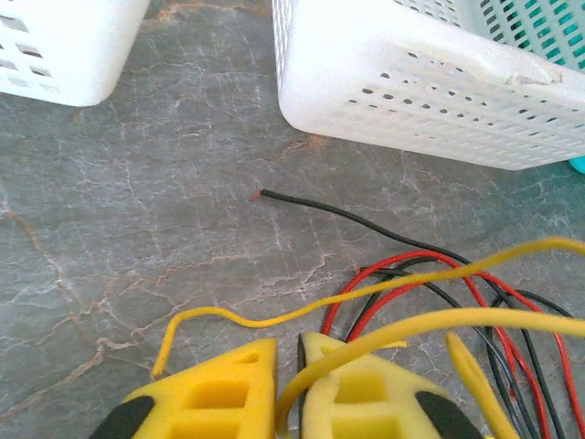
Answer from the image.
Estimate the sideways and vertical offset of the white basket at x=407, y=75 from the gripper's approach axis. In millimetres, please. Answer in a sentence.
The alignment correction needed for the white basket at x=407, y=75 in the gripper frame is 42 millimetres to the right and 62 millimetres up.
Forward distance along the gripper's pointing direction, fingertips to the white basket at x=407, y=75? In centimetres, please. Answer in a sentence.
The along-axis distance from the fingertips to the white basket at x=407, y=75 works out to 7.6 centimetres.
